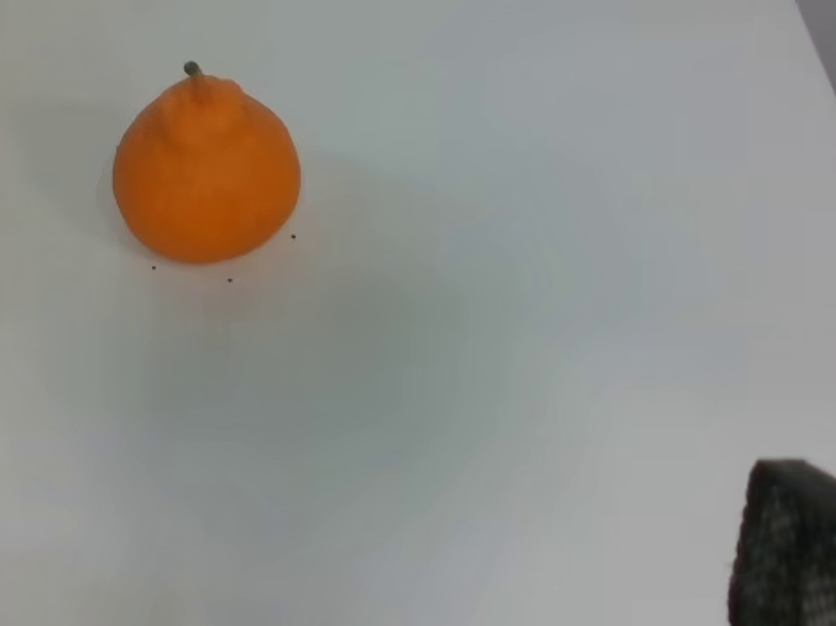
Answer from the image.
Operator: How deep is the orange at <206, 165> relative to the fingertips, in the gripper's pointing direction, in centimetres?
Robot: 33.3 centimetres forward.
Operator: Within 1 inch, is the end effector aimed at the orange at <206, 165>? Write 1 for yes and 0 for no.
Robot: 0
